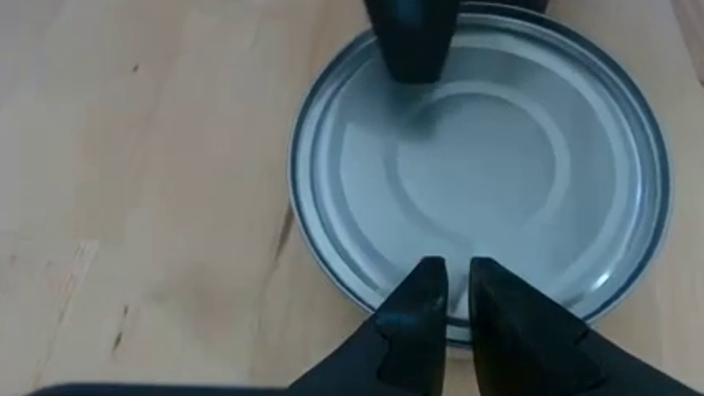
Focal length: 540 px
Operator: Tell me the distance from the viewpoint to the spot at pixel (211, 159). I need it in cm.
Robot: 16.3
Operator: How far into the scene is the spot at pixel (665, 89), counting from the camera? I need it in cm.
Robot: 17.4
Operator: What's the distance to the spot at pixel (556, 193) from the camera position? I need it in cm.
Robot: 12.3
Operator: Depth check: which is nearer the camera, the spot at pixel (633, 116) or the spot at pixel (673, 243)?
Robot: spot at pixel (633, 116)
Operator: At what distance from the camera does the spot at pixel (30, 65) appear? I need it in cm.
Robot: 18.3
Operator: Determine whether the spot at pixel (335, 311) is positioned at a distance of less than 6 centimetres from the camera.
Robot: no
